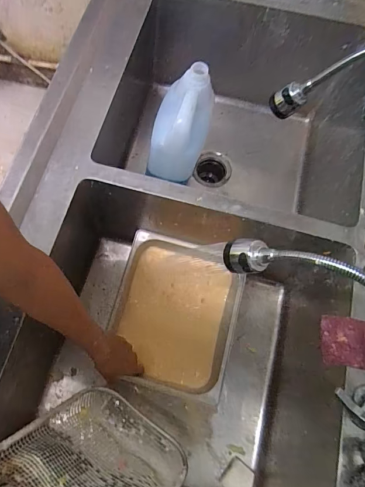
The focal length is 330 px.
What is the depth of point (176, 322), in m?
0.724
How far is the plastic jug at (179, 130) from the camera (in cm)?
71.8
